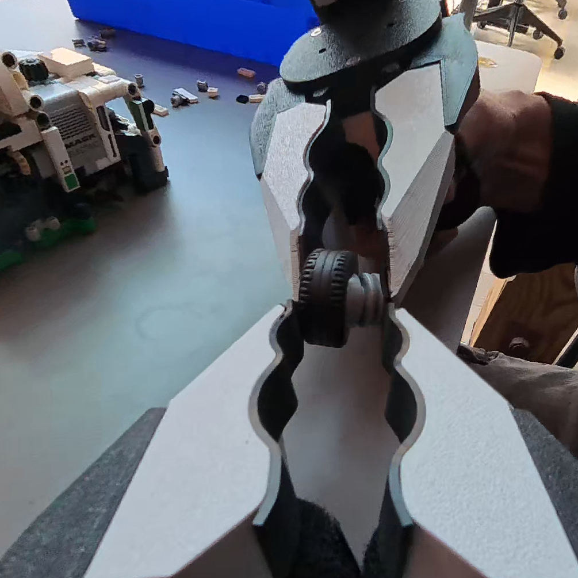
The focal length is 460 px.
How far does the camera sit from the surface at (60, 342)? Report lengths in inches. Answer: That's 9 inches.
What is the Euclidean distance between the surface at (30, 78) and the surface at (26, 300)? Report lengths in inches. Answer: About 5 inches, straight-line.
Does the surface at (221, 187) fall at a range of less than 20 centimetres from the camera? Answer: no
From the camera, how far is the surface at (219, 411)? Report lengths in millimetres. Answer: Roughly 93 millimetres from the viewpoint.
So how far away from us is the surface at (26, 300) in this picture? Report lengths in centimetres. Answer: The surface at (26, 300) sits about 25 centimetres away.
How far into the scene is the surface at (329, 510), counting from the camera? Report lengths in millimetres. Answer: The camera is 167 millimetres from the surface at (329, 510).
